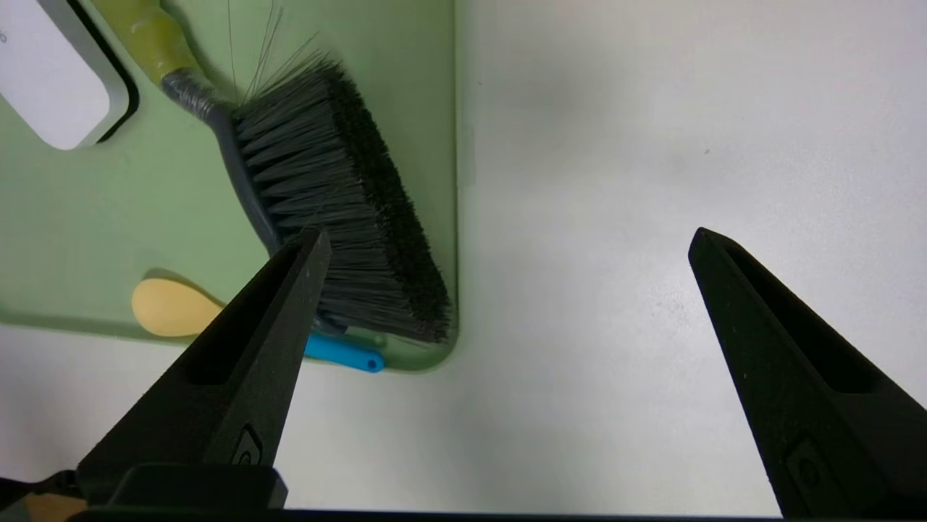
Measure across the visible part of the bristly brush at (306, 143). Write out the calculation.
Physical size ~ 7.9 cm
Opposite edges: (236, 193), (363, 104)
Apparent size = sqrt((363 - 236)**2 + (193 - 104)**2) = 155 px
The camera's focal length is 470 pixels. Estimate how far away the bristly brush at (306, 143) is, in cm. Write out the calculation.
Depth = focal length * physical size / apparent size = 470 * 7.9 / 155 = 24.0 cm
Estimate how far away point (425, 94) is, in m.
0.25
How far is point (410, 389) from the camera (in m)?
0.30
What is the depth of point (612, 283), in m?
0.26
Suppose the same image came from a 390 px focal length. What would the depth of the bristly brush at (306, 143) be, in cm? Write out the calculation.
Depth = focal length * physical size / apparent size = 390 * 7.9 / 155 = 19.9 cm
